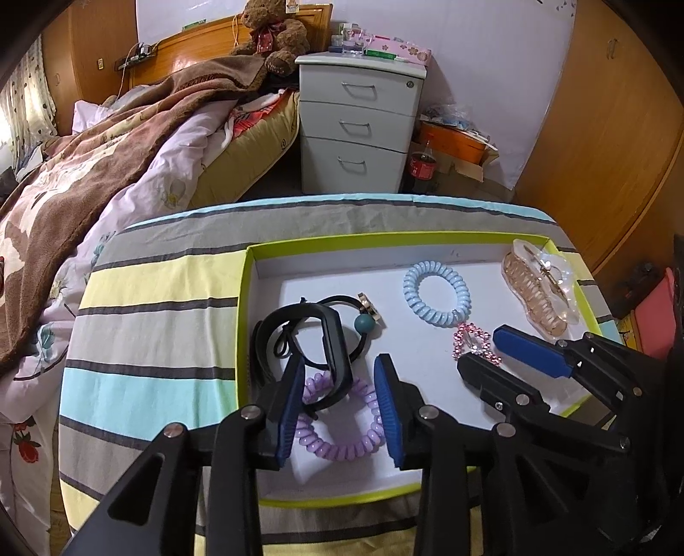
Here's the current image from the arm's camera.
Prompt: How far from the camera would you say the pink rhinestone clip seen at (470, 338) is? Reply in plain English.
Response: Seen from the camera, the pink rhinestone clip seen at (470, 338) lies at a depth of 158 millimeters.

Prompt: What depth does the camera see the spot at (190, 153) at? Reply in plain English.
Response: The distance between the lens and the spot at (190, 153) is 425 millimeters.

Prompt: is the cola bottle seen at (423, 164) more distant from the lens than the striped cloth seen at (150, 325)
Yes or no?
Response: Yes.

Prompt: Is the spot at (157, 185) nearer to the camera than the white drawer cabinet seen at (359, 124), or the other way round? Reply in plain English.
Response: In the comparison between the white drawer cabinet seen at (359, 124) and the spot at (157, 185), the closer to the camera is the spot at (157, 185).

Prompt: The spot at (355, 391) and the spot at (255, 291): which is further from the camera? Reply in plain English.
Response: Comparing how far the spot at (355, 391) and the spot at (255, 291) are from the camera, the farther is the spot at (255, 291).

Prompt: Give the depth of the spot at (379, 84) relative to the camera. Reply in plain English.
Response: The distance between the lens and the spot at (379, 84) is 604 millimeters.

